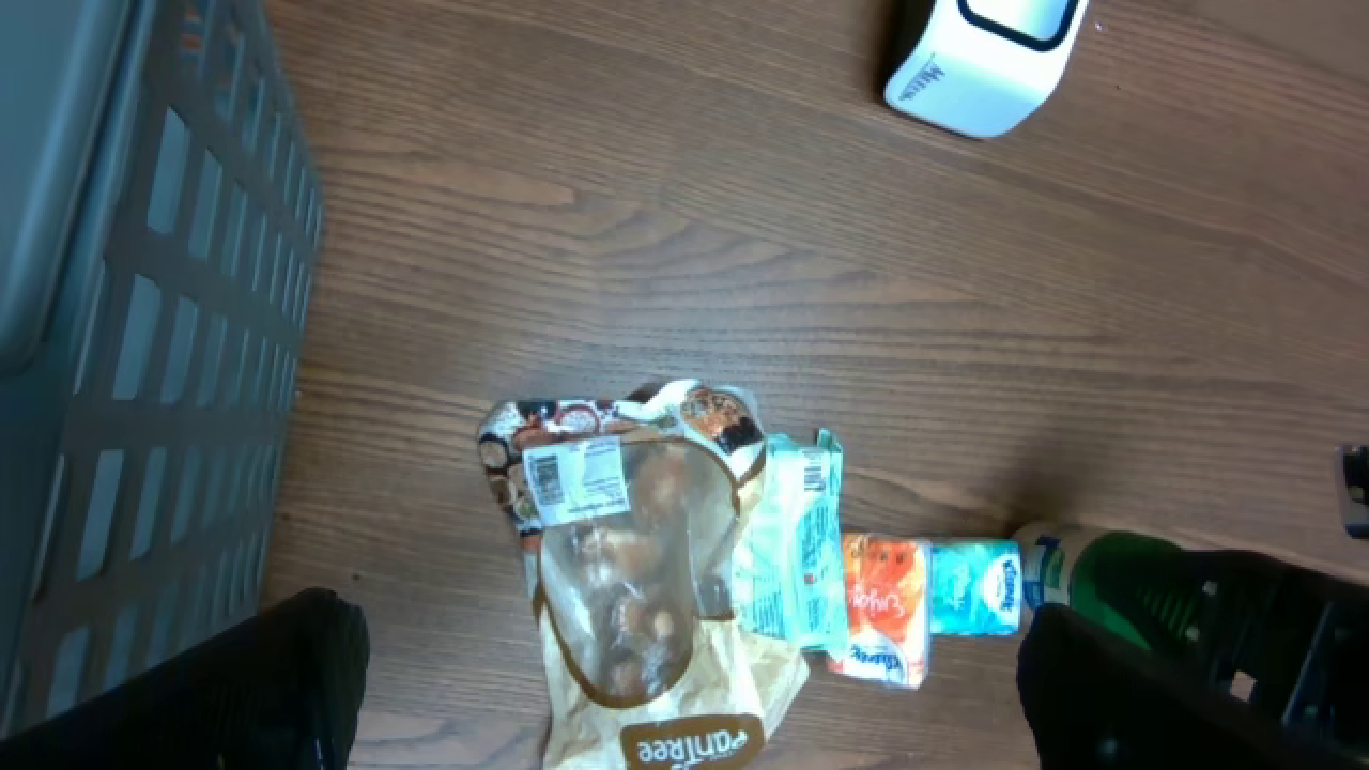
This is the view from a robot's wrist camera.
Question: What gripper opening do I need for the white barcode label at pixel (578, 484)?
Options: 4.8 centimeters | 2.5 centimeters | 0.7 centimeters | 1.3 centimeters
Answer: 4.8 centimeters

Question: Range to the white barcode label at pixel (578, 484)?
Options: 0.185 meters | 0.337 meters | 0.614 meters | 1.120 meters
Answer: 0.337 meters

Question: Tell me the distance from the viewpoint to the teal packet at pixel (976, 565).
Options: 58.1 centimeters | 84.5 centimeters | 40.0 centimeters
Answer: 40.0 centimeters

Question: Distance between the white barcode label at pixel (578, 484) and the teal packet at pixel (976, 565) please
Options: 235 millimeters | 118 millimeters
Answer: 235 millimeters

